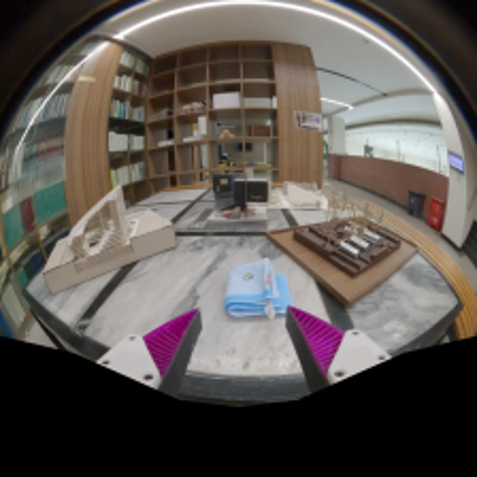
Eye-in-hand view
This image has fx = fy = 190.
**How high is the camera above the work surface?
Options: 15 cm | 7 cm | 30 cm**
30 cm

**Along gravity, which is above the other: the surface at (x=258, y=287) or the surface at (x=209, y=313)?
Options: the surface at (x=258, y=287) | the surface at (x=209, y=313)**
the surface at (x=258, y=287)

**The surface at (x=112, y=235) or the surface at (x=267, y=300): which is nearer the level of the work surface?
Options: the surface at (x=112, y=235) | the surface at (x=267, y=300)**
the surface at (x=267, y=300)

